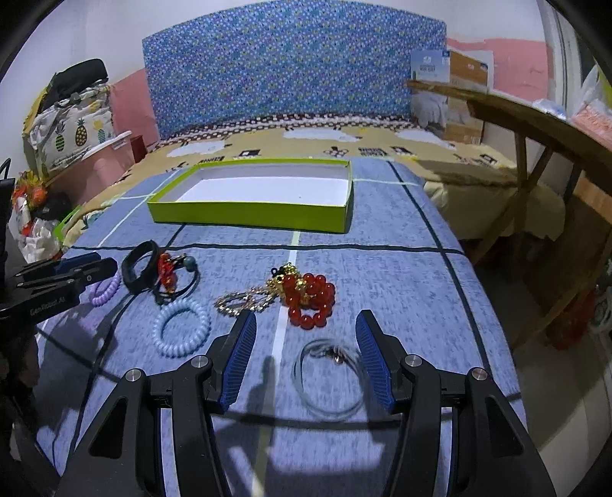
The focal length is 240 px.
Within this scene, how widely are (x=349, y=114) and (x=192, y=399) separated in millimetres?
1540

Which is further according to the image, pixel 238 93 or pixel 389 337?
pixel 238 93

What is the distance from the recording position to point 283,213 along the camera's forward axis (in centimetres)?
24.9

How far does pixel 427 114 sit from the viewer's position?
40.02 inches

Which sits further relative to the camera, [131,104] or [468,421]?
[131,104]

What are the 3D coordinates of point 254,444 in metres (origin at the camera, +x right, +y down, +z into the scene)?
(-0.029, 0.109, 0.102)

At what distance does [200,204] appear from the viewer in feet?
0.854

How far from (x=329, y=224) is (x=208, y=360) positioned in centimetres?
19.6

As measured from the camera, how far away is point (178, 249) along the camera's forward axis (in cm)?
24.3

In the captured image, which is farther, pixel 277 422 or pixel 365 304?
pixel 365 304

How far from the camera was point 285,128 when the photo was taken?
1.059 metres

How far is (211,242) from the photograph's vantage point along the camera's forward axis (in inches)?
9.79

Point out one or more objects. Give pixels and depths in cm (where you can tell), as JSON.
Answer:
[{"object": "wooden table", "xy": [536, 126]}, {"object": "pineapple-print pillow", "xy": [73, 130]}, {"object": "red bead bracelet", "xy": [312, 300]}, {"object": "empty lime-green box", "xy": [249, 216], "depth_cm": 25.9}, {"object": "gold chain", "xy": [245, 300]}, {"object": "thin silver necklace", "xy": [331, 379]}]

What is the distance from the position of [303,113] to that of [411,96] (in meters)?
0.697

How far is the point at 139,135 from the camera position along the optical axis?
1.095 m

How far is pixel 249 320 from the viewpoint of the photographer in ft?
0.355

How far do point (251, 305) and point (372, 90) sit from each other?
58.91 inches

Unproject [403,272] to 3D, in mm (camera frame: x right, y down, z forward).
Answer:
(91, 14, 203)
